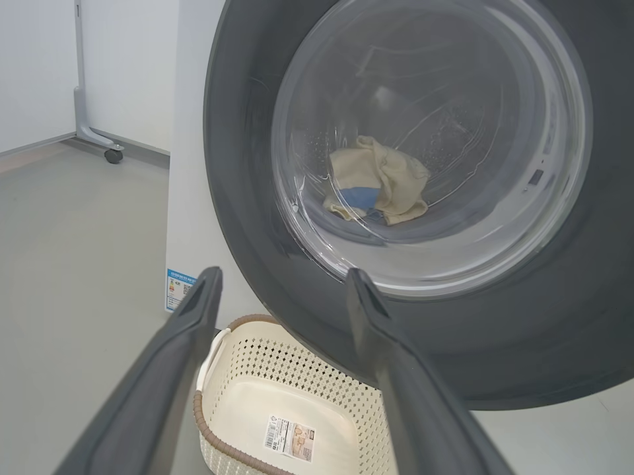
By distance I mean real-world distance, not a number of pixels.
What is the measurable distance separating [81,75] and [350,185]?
114.9 cm

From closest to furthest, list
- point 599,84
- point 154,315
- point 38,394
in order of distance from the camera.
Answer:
point 599,84 → point 38,394 → point 154,315

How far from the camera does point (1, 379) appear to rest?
0.45 meters

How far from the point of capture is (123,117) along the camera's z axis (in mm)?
1143

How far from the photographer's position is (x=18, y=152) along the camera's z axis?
0.93 m

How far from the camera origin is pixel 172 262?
1.827ft

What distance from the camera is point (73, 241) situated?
0.75m

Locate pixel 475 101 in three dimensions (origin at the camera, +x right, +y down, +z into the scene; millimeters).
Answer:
(199, -172, 433)

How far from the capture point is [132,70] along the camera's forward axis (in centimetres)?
105.2

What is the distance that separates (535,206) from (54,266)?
91.2 centimetres

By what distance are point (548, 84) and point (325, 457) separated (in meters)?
0.60

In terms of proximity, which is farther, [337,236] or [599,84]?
[337,236]

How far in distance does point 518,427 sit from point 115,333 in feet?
2.80

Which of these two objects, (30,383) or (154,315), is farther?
(154,315)

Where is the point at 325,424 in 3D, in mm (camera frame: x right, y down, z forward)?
(15, 333, 558)

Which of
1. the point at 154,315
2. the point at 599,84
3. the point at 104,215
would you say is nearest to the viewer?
the point at 599,84

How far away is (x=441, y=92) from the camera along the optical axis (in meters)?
0.44

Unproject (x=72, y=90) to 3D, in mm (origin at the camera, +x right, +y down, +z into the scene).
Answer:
(-867, -528, 1062)

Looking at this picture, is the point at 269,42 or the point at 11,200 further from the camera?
the point at 11,200

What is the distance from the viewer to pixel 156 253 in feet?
2.64

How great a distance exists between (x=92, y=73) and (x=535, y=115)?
1.33 meters

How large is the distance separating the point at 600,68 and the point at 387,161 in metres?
0.25

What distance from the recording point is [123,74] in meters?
1.07
